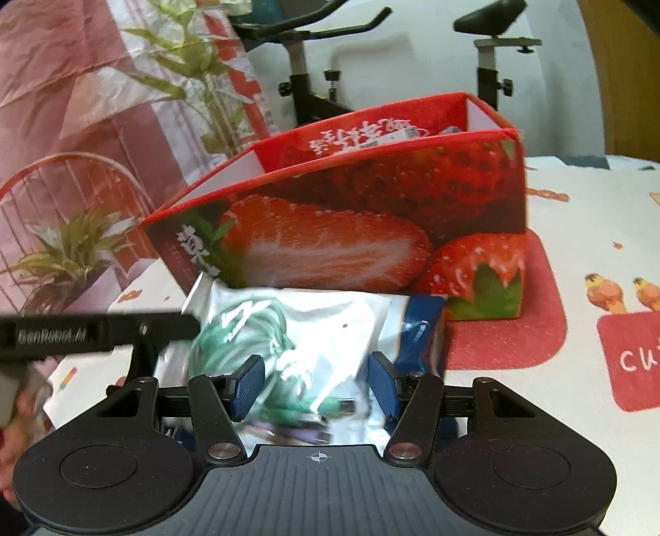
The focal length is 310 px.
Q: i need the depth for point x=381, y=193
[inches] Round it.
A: Roughly 6 in.
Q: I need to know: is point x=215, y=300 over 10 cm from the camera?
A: Yes.
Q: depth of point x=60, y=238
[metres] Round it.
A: Roughly 0.39 m.
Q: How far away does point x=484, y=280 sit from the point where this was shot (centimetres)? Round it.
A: Roughly 17 cm.
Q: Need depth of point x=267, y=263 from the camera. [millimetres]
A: Roughly 227 mm.
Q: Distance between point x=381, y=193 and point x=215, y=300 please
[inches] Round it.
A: Roughly 5 in.
